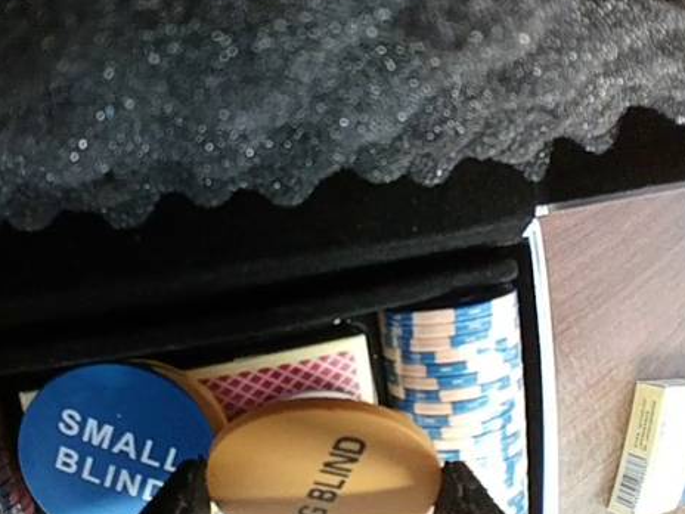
<question>gripper to the blue disc at (108, 430): go left or go right?</question>
<answer>left</answer>
